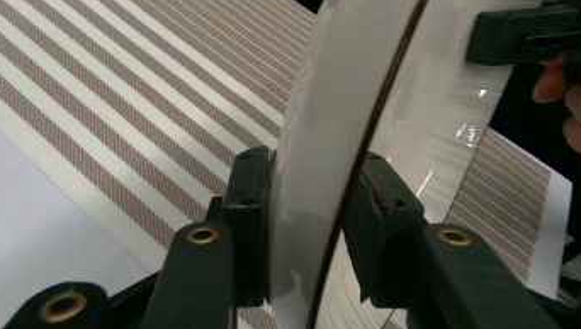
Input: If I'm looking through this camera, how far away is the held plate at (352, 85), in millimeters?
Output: 61 mm
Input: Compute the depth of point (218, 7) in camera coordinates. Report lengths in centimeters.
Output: 34.1 cm
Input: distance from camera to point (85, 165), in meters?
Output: 0.212 m
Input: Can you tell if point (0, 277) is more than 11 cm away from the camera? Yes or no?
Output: yes
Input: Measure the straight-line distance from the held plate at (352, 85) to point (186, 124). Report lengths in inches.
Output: 8.2 in
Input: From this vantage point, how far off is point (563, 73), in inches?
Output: 8.1 in
